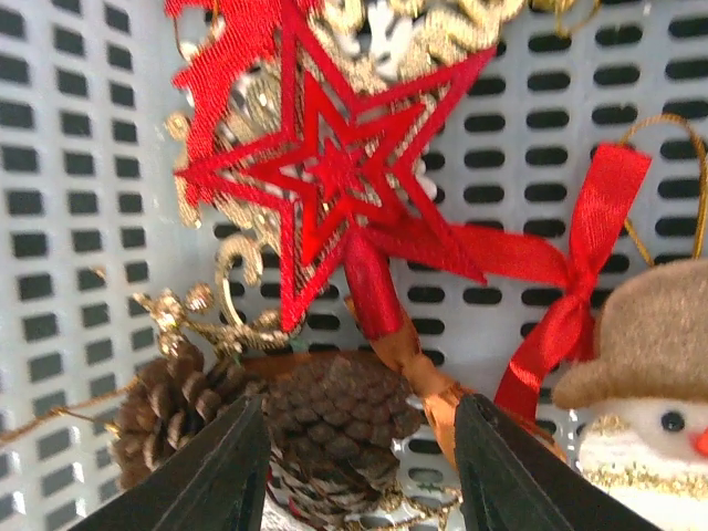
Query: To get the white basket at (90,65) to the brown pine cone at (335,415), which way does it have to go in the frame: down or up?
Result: down
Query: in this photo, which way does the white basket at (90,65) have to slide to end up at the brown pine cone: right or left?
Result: right
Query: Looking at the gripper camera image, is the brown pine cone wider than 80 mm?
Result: no
